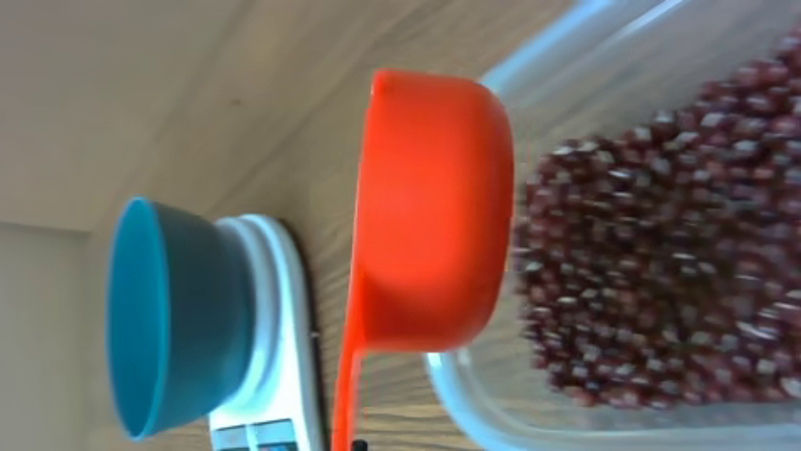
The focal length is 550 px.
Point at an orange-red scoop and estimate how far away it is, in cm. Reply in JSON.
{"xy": [437, 161], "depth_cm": 10.2}
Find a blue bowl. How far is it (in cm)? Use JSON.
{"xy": [178, 333], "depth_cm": 31.7}
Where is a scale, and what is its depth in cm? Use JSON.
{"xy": [268, 434], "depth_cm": 38.7}
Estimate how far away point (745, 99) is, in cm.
15.0
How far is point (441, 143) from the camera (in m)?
0.103
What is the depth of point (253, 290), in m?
0.366
